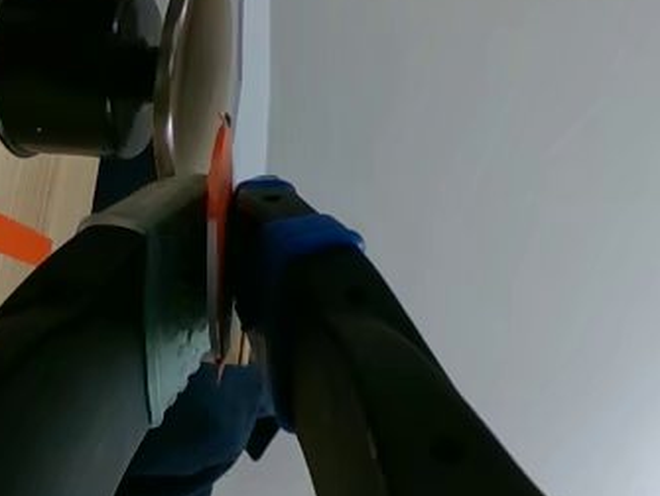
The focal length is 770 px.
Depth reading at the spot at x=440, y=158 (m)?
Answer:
approximately 0.771 m
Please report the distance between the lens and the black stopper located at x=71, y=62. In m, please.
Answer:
approximately 0.142 m
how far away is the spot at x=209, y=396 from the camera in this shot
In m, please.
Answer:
approximately 0.575 m
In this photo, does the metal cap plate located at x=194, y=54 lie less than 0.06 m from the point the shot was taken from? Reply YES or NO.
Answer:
NO
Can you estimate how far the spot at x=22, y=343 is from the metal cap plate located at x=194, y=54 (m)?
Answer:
approximately 0.085 m
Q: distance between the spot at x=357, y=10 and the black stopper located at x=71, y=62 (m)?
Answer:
approximately 0.609 m
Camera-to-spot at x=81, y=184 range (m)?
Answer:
approximately 0.513 m
